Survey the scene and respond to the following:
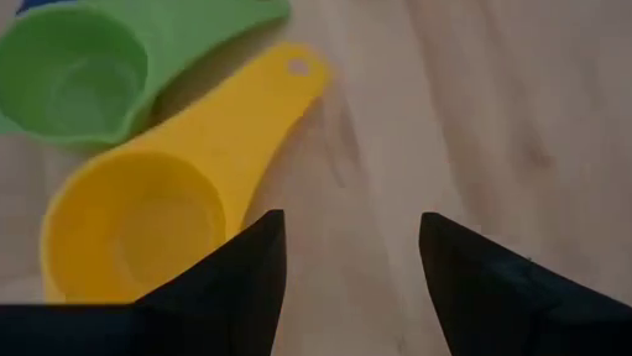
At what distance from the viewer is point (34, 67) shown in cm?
15.1

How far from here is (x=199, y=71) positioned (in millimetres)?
183

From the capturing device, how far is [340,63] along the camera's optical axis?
0.631 ft

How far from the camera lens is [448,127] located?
0.627 feet

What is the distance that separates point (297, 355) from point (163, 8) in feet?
0.498

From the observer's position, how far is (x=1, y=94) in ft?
0.471

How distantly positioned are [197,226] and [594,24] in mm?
232

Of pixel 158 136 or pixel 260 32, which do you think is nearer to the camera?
pixel 158 136

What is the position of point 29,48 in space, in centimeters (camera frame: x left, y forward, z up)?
(10.8, 15.0, 4.9)

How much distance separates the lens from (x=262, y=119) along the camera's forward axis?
0.154 meters

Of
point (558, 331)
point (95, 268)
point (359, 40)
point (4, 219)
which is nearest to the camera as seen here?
point (558, 331)

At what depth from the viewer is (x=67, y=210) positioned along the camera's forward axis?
0.453 ft

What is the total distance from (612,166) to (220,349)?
217mm

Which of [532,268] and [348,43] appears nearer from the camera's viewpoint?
[532,268]

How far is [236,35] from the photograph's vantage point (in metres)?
0.170

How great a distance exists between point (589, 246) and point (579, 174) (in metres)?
0.035

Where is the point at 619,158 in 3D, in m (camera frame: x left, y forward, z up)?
(-0.154, 0.198, 0.010)

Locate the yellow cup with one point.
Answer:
(136, 229)
